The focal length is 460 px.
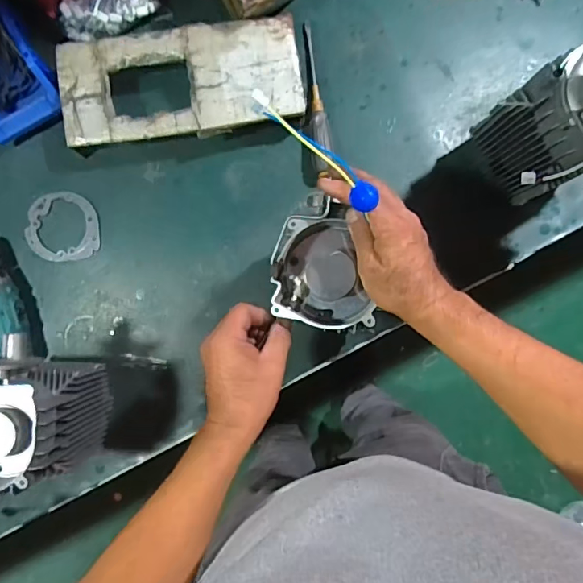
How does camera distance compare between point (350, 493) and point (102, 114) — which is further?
point (102, 114)

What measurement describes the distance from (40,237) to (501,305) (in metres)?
1.263

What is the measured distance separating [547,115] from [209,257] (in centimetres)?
45.1

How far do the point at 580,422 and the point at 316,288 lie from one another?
0.832 feet

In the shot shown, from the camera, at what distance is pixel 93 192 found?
26.79 inches

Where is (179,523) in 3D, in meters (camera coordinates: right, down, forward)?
(-0.088, 0.183, 0.366)

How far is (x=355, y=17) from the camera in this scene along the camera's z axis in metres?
0.681

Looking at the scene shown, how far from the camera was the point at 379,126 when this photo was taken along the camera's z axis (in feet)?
2.229

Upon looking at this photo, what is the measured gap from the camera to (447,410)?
4.470ft

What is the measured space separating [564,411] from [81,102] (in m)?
0.661

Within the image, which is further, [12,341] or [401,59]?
[401,59]

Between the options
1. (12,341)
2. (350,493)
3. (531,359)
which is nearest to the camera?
(350,493)

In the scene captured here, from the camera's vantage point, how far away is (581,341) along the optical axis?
134.6cm

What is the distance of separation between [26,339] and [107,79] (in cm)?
38.0

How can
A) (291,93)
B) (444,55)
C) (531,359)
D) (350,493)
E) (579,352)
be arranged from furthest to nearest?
(579,352) → (444,55) → (291,93) → (531,359) → (350,493)

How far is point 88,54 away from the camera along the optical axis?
2.069 ft

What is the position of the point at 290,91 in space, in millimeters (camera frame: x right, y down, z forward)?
(-2, -269, 624)

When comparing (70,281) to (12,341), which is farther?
(70,281)

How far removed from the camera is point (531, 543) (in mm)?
223

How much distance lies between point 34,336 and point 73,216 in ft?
0.599

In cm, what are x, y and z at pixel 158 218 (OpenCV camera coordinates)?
(-19.5, -10.6, 67.9)

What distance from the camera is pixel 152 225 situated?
2.229 feet

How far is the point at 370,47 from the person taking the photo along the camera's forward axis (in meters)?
0.681
